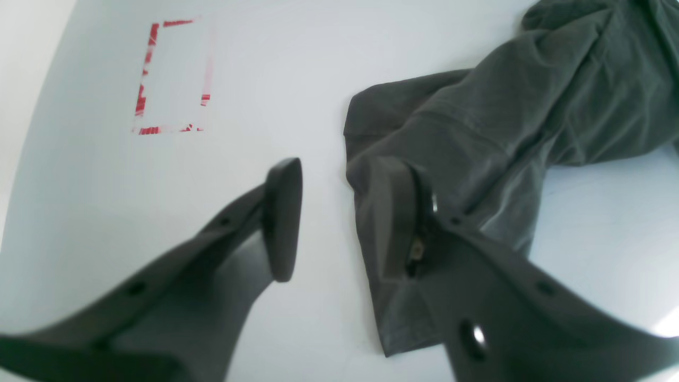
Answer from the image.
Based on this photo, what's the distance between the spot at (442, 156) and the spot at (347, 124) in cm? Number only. 9.9
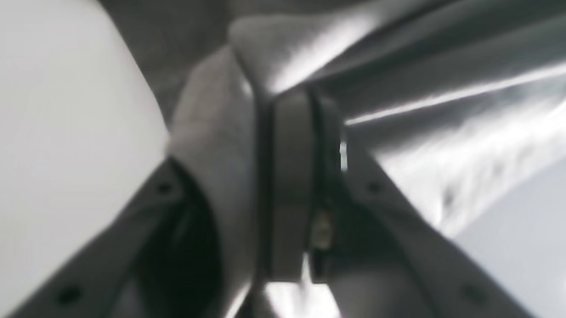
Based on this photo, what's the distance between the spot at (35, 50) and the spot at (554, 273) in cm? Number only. 31.3
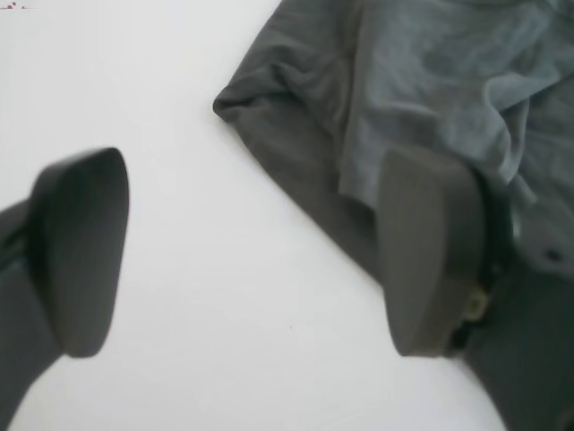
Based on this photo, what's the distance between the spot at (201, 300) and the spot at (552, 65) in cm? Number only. 24.2
